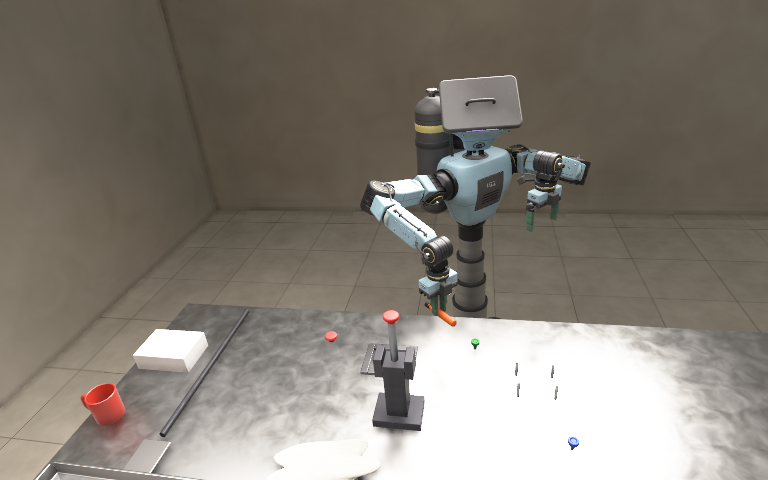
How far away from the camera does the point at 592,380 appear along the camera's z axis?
1.374m

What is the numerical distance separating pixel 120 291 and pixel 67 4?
1.977 meters

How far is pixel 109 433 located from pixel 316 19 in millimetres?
3412

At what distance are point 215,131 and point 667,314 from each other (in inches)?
155.18

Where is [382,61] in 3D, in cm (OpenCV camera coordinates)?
(-1.2, -145.2, 391.6)

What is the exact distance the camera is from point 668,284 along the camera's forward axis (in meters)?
3.255

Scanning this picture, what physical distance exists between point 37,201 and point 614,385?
3235 mm

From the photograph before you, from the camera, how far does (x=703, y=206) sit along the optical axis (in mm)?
4027

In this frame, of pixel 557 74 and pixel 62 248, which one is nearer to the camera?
pixel 62 248

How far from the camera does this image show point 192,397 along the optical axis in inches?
56.46

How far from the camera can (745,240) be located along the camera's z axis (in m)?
3.662

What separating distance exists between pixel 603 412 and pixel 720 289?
250.0 centimetres

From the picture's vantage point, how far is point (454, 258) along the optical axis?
3.755m

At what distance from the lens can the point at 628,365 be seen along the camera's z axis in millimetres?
1413

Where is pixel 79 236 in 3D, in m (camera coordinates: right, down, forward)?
(-2.049, -0.024, 3.239)

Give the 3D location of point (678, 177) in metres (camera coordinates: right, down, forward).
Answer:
(2.416, -0.513, 3.948)

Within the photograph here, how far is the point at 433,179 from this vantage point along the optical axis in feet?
5.852

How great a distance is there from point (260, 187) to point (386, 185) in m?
3.422

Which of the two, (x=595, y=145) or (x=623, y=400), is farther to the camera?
(x=595, y=145)

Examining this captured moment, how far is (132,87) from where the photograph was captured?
370.2 centimetres

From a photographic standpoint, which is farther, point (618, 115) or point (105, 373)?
point (618, 115)

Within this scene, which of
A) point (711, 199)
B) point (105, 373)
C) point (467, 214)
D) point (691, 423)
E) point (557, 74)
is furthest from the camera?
point (711, 199)

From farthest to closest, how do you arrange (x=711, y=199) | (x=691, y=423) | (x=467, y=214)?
(x=711, y=199) → (x=467, y=214) → (x=691, y=423)
